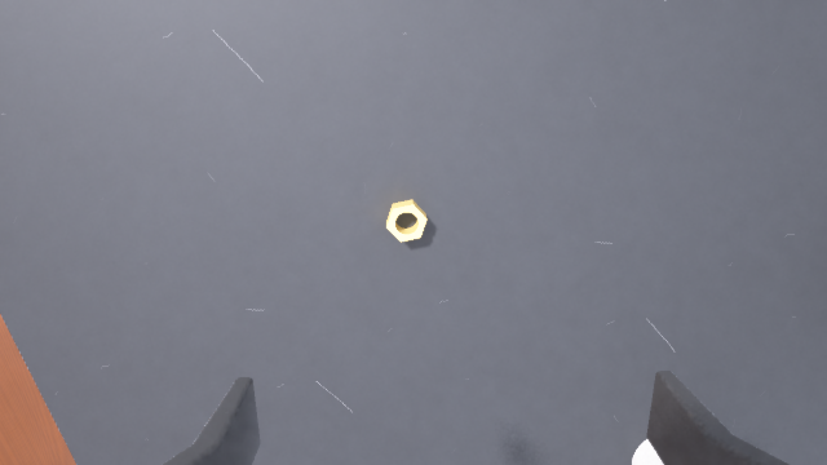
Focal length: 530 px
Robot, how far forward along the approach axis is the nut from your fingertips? 16.6 cm
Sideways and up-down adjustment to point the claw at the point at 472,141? right 2.3 cm and up 4.1 cm
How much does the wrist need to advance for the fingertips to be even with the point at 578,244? 17.7 cm
